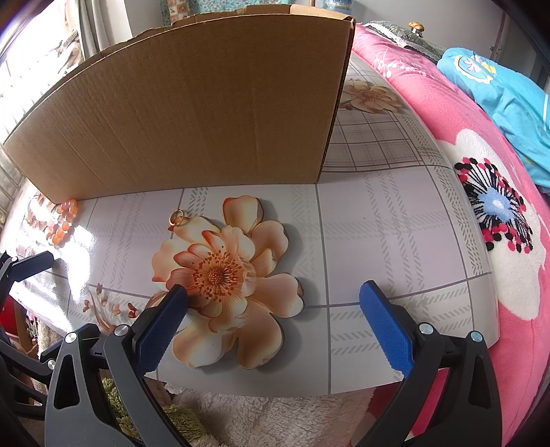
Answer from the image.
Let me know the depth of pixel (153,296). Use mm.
Approximately 113 mm.
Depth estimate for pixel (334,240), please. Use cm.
About 12.8 cm from the camera.
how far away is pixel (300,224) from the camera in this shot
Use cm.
Roughly 13.5 cm.
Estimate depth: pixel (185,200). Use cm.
That's 14.6 cm.
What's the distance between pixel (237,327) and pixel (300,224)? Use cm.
~7.4 cm
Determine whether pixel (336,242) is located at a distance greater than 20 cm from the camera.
no
